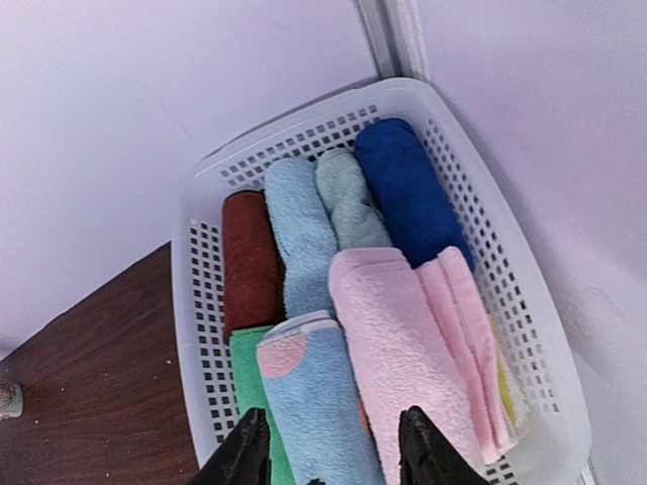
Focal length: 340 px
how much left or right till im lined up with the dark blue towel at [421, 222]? Right: 0.070 m.
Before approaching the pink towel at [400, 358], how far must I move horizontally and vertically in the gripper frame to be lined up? Right: 0.038 m and down: 0.044 m.
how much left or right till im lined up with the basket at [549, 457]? Right: 0.137 m.
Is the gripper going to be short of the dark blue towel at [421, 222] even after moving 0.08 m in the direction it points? Yes.
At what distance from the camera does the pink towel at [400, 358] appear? Approx. 0.179 m.
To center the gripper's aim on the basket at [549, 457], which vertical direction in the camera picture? Down.
